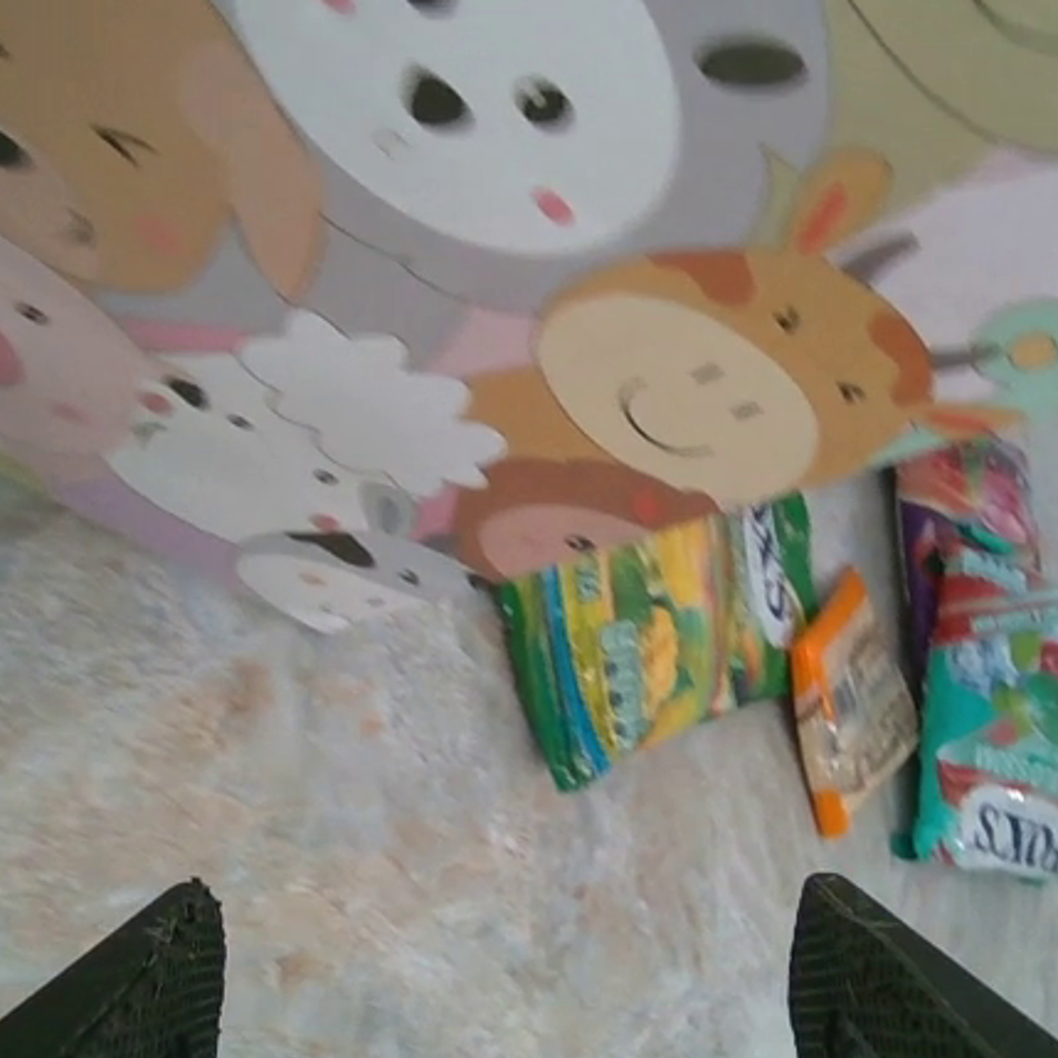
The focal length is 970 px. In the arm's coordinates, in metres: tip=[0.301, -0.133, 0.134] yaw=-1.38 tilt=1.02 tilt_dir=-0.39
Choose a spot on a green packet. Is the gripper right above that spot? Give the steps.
Green packet: at (654, 635)
Spot straight below the gripper: (66, 921)
Gap right in the picture: about 0.142 m
Gap up in the picture: about 0.076 m
Picture right, in the arm's axes = (cos(yaw), sin(yaw)) = (cos(-1.38), sin(-1.38)) = (0.190, -0.982)
Picture up, in the arm's axes = (-sin(yaw), cos(yaw)) = (0.982, 0.190)
Move = gap right * picture right + gap up * picture up = 0.142 * (0.190, -0.982) + 0.076 * (0.982, 0.190) = (0.102, -0.125) m
Goal = tip + move = (0.301, -0.133) + (0.102, -0.125) = (0.403, -0.258) m
Length of the move = sqrt(0.102^2 + (-0.125)^2) = 0.161 m
Lined up (within 0.02 m)? 0.161 >= 0.02, so no
